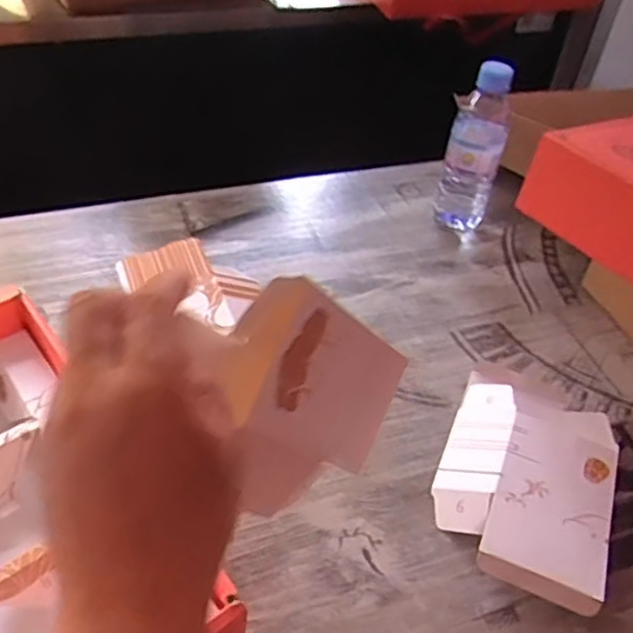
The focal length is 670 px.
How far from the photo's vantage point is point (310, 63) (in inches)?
41.98

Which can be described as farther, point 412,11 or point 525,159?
point 412,11

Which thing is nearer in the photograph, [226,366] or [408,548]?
[226,366]

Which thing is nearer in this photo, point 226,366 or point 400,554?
point 226,366

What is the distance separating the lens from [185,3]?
3.366 feet

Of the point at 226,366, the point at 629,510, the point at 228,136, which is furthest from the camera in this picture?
the point at 228,136

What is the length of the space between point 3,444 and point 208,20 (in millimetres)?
812

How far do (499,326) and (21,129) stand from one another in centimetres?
99.6

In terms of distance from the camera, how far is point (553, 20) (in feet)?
3.75

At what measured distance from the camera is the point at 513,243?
75.1 cm

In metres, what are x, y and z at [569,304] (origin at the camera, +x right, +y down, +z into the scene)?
(0.264, -0.012, 0.695)

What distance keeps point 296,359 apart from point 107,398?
0.419ft

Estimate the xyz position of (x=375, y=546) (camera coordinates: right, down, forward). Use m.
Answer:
(0.043, 0.168, 0.488)

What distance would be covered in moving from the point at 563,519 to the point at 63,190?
3.980ft

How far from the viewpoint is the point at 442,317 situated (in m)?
0.67

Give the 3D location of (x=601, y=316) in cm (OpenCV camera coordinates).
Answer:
(29.3, 0.0, 68.5)

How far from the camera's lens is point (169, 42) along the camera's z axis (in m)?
1.02

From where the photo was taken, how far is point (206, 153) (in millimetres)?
1277

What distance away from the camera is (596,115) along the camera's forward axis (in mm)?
1033

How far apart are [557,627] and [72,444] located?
36.7 cm

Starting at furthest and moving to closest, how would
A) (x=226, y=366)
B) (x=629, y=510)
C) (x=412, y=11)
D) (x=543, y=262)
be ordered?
(x=412, y=11)
(x=543, y=262)
(x=629, y=510)
(x=226, y=366)

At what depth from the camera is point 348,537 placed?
0.49 meters

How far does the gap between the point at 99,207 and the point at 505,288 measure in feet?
1.50
